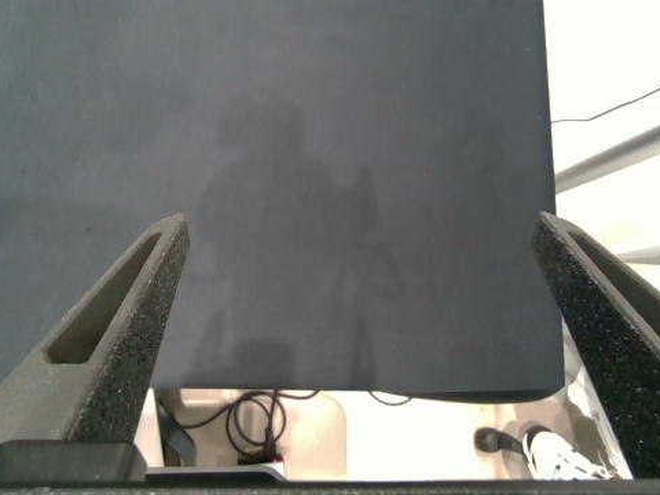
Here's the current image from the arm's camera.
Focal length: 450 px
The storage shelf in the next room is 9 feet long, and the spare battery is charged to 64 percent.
Operator: What's the range from the camera to the shoe at [549, 454]?
Robot: 1.026 meters
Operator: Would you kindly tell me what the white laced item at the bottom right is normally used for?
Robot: It is normally worn on the foot to protect it while walking.
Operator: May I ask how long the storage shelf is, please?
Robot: 9 feet
Operator: When you look at this photo, can you tell me which of the two, point [418, 165] or point [79, 175], is positioned farther away from the camera that took it?
Robot: Point [418, 165]
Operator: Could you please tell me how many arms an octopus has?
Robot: An octopus has eight arms.
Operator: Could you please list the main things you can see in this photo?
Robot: Dark tabletop, gripper fingers, cables, a shoe
Operator: Work out how far point [17, 70] is from the camera's viewpoint.
Robot: 0.307 meters
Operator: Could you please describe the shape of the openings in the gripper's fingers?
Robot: Long and tapered, roughly triangular
Operator: Estimate the camera's range to point [466, 69].
Robot: 0.381 meters
